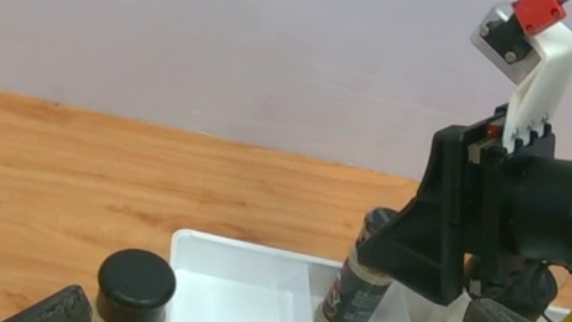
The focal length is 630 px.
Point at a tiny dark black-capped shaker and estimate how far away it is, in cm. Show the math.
Pixel: (353, 296)
Edges: (342, 266), (386, 289)
Size in the image = sqrt((386 - 342)**2 + (289 - 266)**2) = 50 px
Actual size ~ 3.4 cm
Depth = focal length * actual size / size in the image = 630 * 3.4 / 50 = 42.8 cm
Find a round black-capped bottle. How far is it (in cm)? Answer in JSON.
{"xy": [133, 274], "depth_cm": 33.3}
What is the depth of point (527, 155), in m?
0.324
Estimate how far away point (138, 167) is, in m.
0.559
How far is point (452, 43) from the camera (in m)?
0.589
